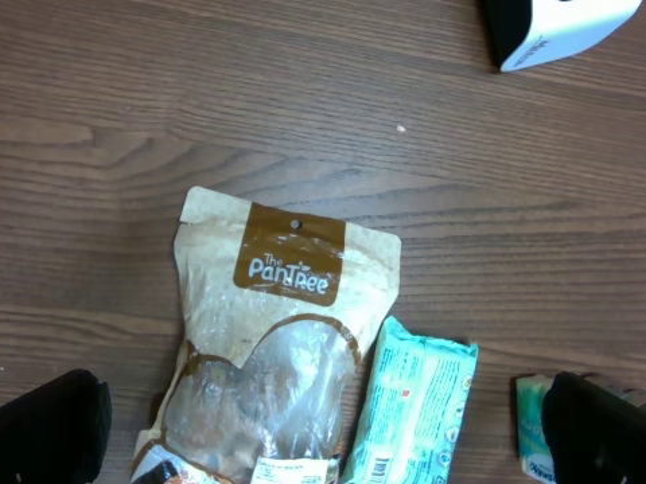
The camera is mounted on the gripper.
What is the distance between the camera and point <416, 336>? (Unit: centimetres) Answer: 31
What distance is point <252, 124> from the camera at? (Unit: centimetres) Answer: 31
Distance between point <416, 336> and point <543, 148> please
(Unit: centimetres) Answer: 19
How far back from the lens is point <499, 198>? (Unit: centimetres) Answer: 35
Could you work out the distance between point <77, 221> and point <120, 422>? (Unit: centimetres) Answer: 14
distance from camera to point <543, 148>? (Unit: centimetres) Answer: 35
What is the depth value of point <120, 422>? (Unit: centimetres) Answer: 29
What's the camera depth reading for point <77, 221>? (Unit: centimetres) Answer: 29
